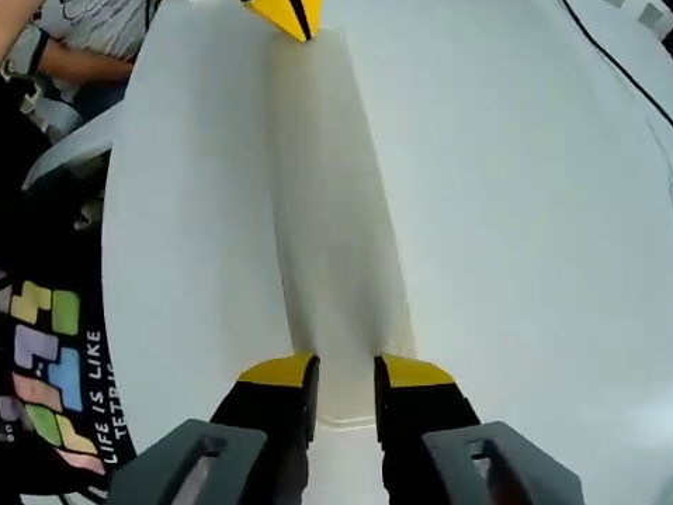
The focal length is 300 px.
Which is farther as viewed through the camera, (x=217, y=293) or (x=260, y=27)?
(x=260, y=27)

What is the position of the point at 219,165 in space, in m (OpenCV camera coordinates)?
(-0.076, -0.055, 0.175)

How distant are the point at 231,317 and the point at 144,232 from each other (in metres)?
0.08

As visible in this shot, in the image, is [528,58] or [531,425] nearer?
[531,425]

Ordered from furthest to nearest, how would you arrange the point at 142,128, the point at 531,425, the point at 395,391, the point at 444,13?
1. the point at 444,13
2. the point at 142,128
3. the point at 531,425
4. the point at 395,391

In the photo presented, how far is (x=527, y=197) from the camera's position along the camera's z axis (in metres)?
0.17

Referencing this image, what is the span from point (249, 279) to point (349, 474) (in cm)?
13.2

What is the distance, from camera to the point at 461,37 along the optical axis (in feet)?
0.65

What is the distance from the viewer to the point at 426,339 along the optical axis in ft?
0.51

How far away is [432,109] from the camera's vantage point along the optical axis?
182 millimetres

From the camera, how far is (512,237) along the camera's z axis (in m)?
0.17

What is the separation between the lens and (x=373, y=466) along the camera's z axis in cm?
14.2

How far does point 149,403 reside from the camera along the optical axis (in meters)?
0.15

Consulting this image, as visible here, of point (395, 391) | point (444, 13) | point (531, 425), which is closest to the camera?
point (395, 391)

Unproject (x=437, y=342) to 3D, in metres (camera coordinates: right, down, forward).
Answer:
(0.056, 0.052, 0.155)

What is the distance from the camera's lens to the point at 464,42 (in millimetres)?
197

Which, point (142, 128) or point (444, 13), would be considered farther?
point (444, 13)

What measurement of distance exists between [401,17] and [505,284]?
241 mm

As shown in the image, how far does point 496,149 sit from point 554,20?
28.8cm

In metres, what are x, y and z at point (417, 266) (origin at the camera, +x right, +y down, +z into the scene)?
(0.046, 0.008, 0.163)

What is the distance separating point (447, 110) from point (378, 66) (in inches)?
2.44

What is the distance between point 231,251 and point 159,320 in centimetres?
6.6

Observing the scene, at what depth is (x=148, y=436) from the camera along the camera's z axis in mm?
143
